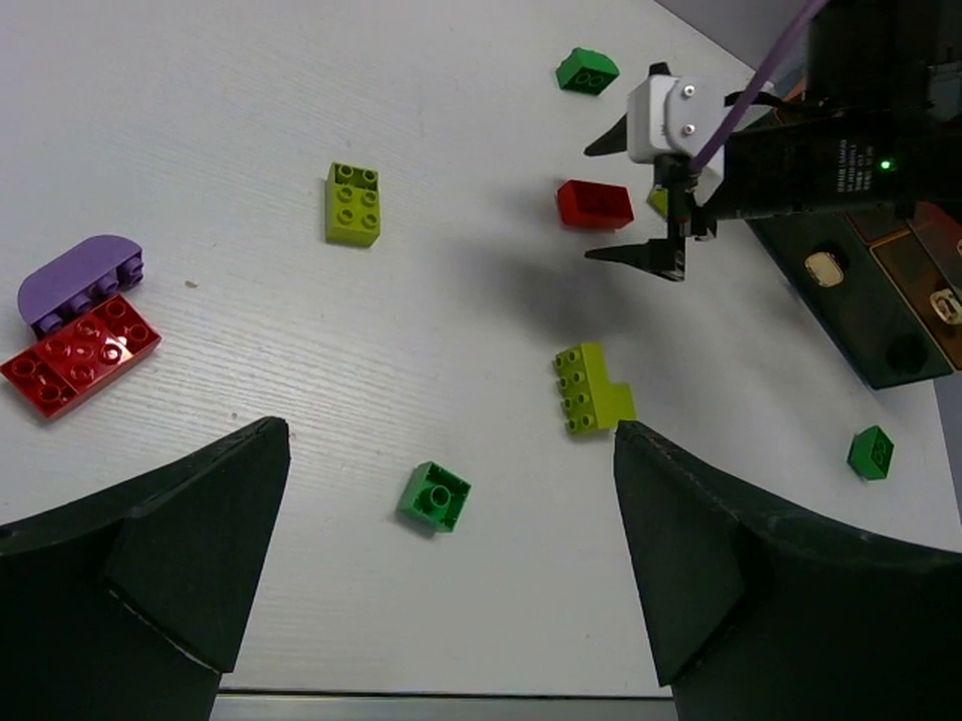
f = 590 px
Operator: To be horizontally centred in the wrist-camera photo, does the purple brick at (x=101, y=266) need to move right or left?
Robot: Right.
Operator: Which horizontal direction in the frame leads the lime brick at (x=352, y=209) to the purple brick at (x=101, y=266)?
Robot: Left.
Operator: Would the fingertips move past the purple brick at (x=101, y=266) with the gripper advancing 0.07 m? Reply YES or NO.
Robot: NO.
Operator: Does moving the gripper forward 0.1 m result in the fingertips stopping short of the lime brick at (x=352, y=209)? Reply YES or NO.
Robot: YES.
